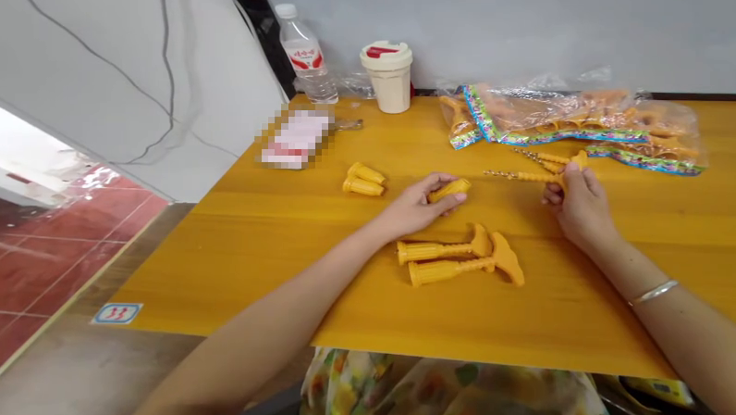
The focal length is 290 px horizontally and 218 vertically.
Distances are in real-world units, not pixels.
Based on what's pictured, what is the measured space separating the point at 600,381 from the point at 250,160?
101.2cm

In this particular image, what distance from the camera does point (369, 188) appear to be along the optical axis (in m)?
0.424

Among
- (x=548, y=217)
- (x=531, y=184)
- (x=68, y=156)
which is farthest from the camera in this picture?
(x=68, y=156)

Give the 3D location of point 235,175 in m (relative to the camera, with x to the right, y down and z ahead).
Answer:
(-0.201, -0.069, 0.503)

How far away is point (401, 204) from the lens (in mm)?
329

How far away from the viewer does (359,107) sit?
0.595 meters

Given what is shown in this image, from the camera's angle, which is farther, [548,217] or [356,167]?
[356,167]

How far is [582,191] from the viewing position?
0.283 m

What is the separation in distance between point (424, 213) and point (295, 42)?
1.484ft

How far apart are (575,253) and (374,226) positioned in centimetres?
24.8

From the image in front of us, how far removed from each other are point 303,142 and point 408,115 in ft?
0.706

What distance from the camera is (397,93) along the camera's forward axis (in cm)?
51.2

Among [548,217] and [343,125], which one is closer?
[548,217]

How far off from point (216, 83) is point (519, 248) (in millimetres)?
768

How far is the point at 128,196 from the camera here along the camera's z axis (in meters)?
1.903

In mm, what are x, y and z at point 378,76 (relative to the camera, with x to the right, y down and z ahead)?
(17, -297, 475)

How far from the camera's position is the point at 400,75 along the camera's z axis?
18.68 inches

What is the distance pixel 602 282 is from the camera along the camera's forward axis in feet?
0.974

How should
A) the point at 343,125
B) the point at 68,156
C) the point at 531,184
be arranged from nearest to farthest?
the point at 531,184
the point at 343,125
the point at 68,156

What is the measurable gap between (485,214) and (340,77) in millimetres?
484

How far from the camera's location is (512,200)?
0.393m

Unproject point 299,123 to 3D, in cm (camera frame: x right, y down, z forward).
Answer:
(-12.1, -20.4, 54.3)

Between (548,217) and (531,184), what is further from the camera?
(531,184)
